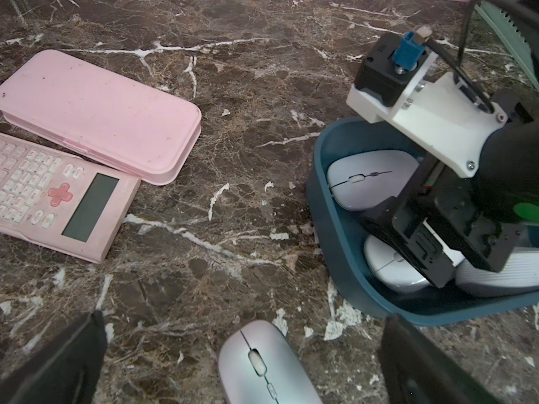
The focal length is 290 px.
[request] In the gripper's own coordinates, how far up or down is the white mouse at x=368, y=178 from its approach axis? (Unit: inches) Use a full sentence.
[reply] The TCP, moving up or down in the end effector's frame to center on the white mouse at x=368, y=178, needs to go 2.1 inches down.
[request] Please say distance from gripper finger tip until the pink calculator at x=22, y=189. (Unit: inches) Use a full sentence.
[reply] The pink calculator at x=22, y=189 is located 9.9 inches from the end effector's fingertips.
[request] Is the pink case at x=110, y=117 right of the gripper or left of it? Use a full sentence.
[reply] Aligning the TCP with the pink case at x=110, y=117 requires a shift to the left.
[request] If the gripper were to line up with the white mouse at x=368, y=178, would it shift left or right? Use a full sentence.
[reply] Relative to the end effector, the white mouse at x=368, y=178 falls on the right.
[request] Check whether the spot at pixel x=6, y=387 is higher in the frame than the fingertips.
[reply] No.
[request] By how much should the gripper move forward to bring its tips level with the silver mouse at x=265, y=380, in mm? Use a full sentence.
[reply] The fingertips would draw even with the silver mouse at x=265, y=380 after a forward move of 52 millimeters.
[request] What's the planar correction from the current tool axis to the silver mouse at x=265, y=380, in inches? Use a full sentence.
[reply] The sideways and vertical offset from the gripper's axis to the silver mouse at x=265, y=380 is 0.7 inches to the right and 5.0 inches down.
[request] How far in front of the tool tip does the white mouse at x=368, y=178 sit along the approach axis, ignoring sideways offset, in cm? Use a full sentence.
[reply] Along the gripper's pointing direction, the white mouse at x=368, y=178 lies ahead of the fingertips by 18.7 centimeters.
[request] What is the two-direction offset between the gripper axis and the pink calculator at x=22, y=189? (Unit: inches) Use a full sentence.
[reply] To line the gripper up with the pink calculator at x=22, y=189 in its own frame, it should move 7.6 inches to the left and 1.8 inches down.
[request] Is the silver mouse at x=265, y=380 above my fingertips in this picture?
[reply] No.
